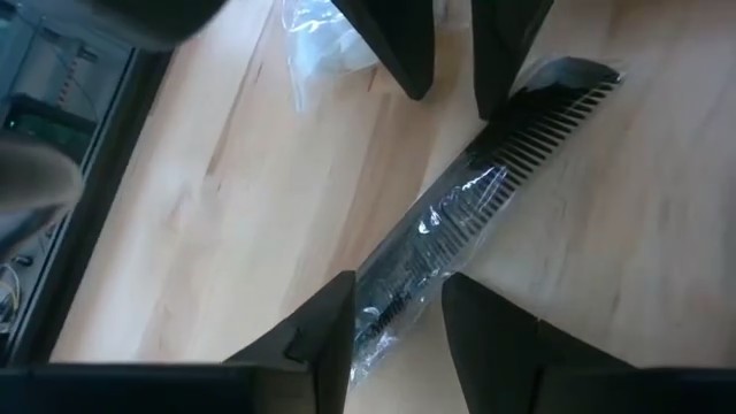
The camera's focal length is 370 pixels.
gripper has to go left to reach the wrapped black comb seen at (483, 196)?
=> No.
how much further does the gripper need to advance to be level with the wrapped black comb seen at (483, 196)
[millimeters]
=> 6mm.
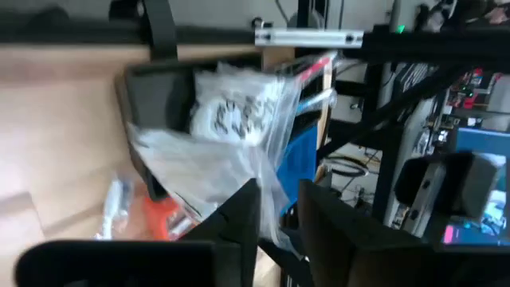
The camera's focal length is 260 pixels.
gripper has to go left to reach the black tray seen at (152, 88)?
=> Yes.
how much further does the gripper need to advance to be level with the black tray seen at (152, 88)
[millimeters]
=> 151mm.
